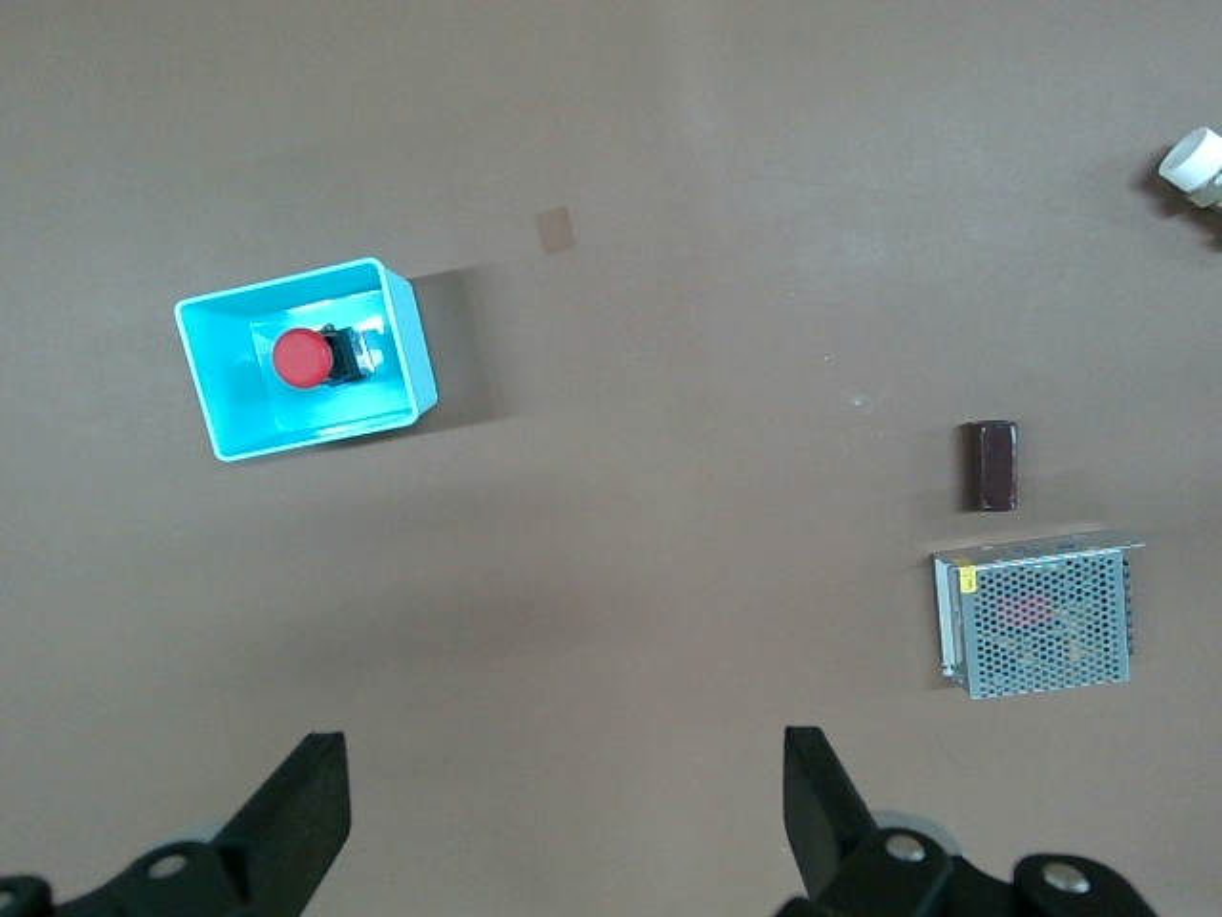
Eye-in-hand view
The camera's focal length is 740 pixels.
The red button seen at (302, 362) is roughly 3.8 centimetres across.
